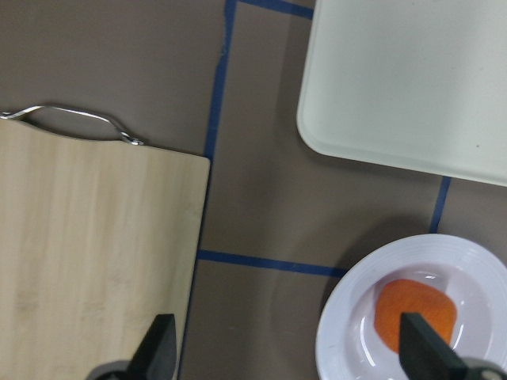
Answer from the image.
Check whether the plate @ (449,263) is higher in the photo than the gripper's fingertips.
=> Yes.
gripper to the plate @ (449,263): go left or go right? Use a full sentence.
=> Relative to my fingers, the plate @ (449,263) is on my right.
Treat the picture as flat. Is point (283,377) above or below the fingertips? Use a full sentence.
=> In the picture, point (283,377) is below the fingertips.
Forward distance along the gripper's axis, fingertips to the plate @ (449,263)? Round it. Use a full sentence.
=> The axial distance from the jaws to the plate @ (449,263) is 8in.
